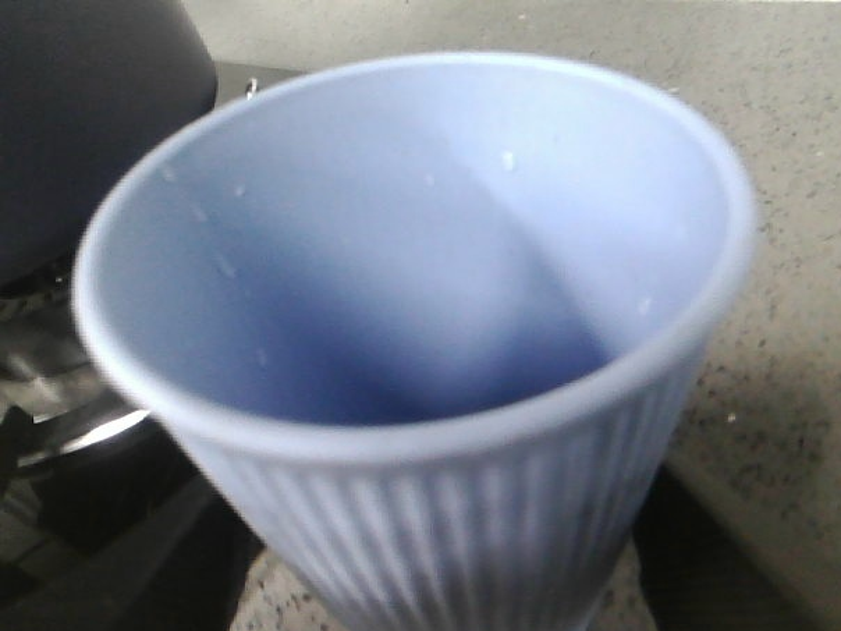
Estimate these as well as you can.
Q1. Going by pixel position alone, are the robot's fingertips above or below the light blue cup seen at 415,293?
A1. below

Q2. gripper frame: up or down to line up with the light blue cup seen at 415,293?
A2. up

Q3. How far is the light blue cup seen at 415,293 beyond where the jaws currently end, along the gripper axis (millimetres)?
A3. 28

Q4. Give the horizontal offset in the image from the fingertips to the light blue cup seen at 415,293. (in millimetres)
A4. 7 left

